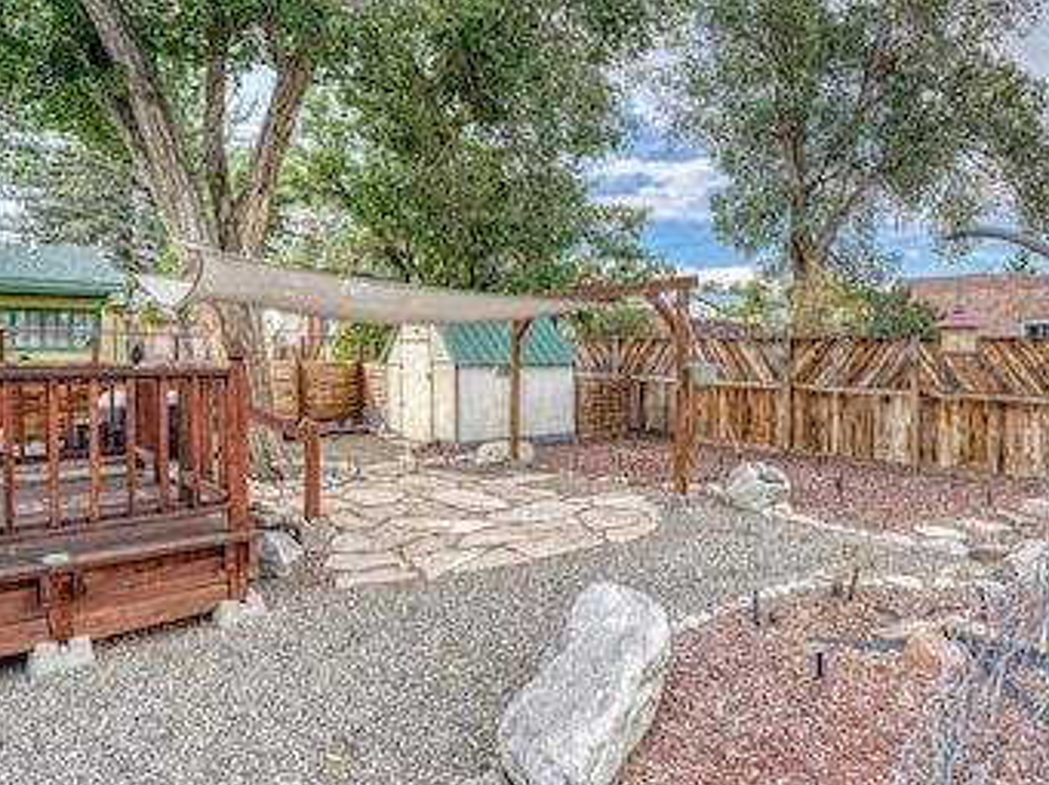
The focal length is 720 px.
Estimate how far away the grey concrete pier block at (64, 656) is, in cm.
325.8
